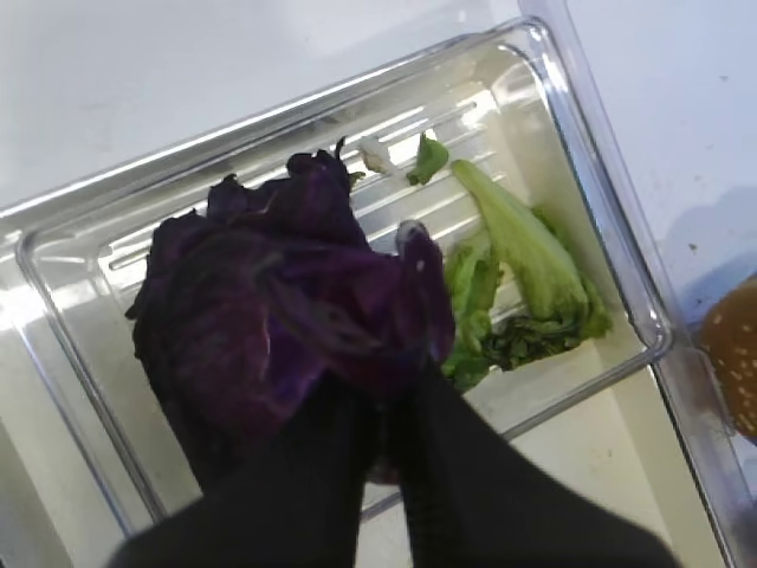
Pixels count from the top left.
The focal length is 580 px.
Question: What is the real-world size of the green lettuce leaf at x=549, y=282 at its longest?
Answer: about 7 cm

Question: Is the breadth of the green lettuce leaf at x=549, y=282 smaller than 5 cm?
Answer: yes

